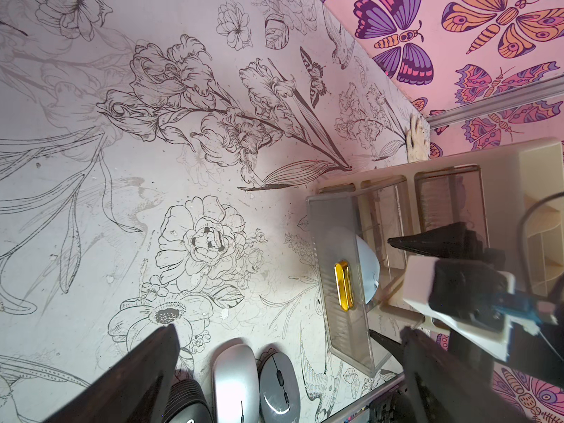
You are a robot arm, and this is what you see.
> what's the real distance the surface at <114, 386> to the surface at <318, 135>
413 mm
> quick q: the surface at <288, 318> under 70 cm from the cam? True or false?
True
